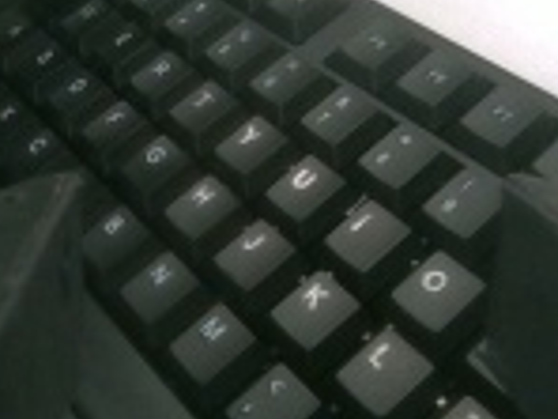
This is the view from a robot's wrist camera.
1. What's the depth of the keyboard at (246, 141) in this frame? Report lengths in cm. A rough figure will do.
~19 cm
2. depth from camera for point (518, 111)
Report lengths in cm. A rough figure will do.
~18 cm
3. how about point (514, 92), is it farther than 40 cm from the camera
No
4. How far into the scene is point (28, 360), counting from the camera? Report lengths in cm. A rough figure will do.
~8 cm
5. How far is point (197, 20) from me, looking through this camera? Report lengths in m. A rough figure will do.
~0.22 m
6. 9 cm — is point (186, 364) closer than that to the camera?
No
